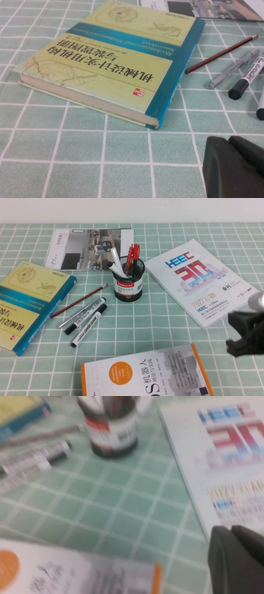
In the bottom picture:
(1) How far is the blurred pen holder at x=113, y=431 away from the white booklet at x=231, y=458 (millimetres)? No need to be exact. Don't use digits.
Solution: one hundred eighty-two millimetres
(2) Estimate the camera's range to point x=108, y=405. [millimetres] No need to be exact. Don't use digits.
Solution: three hundred forty-nine millimetres
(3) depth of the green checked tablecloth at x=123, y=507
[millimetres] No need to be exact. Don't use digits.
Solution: three hundred fifty-nine millimetres
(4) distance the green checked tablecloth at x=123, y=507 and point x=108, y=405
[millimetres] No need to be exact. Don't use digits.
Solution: one hundred forty-six millimetres
